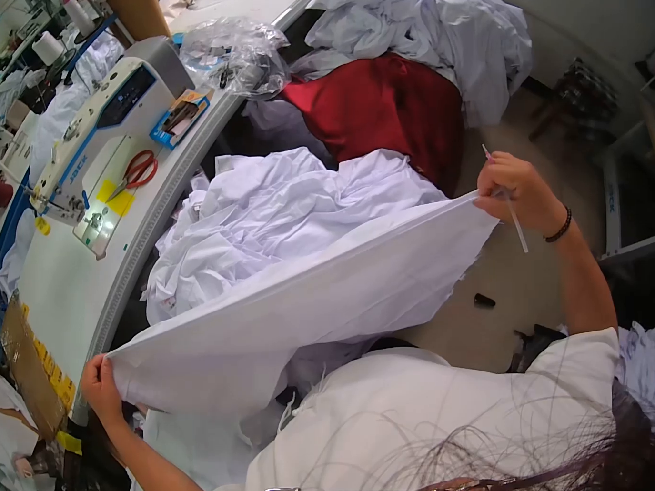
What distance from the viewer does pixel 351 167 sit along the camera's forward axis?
0.808 metres

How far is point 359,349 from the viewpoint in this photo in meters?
0.693

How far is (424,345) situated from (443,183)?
693 millimetres

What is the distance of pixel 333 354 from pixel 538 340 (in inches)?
40.28

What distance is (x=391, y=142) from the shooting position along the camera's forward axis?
2.680 feet

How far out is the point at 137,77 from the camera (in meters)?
0.490

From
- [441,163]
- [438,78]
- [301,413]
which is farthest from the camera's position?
[441,163]

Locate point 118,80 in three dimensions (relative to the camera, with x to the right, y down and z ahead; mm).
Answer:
(-466, -380, 461)

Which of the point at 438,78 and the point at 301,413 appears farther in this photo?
the point at 438,78

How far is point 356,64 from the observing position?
83.2 cm

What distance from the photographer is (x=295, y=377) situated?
63.4 centimetres

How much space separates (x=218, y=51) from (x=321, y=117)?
1.321 feet

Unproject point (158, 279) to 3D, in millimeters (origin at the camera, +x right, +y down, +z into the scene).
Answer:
(-379, 77, 577)

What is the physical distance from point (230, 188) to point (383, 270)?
408 millimetres

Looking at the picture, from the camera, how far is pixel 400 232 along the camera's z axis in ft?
1.017

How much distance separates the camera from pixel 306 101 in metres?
0.871

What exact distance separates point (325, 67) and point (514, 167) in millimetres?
861

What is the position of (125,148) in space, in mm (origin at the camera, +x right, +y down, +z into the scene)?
(-573, -282, 658)

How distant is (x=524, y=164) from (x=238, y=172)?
0.584 metres

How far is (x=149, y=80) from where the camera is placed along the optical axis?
0.522m

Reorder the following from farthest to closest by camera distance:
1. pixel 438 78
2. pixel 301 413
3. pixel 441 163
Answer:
pixel 441 163, pixel 438 78, pixel 301 413
